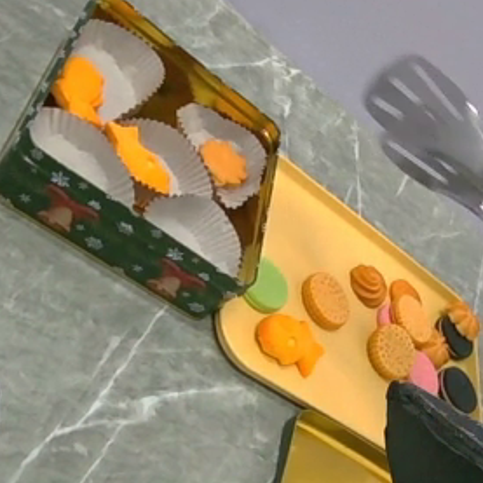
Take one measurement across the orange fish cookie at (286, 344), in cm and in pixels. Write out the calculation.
Physical span ≈ 3.6 cm
Opposite edges: (277, 361), (300, 321)
Span in the image = √((300 − 277)² + (361 − 321)²) = 46 px
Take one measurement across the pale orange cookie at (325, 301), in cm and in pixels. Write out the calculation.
Physical span ≈ 4.7 cm
Opposite edges: (312, 274), (338, 326)
Span in the image = √((338 − 312)² + (326 − 274)²) = 58 px
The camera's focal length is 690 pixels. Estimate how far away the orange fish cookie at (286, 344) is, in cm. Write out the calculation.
Distance from the camera = focal length × physical span / span in the image = 690 × 3.6 / 46 = 54.0 cm
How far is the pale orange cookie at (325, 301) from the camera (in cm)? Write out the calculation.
Distance from the camera = focal length × physical span / span in the image = 690 × 4.7 / 58 = 55.9 cm
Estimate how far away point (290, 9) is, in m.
0.671
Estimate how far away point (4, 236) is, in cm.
40.0
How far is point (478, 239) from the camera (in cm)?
82.6
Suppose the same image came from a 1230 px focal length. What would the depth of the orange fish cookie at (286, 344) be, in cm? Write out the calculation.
Distance from the camera = focal length × physical span / span in the image = 1230 × 3.6 / 46 = 96.3 cm
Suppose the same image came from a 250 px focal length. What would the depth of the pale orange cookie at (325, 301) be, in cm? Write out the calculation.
Distance from the camera = focal length × physical span / span in the image = 250 × 4.7 / 58 = 20.3 cm
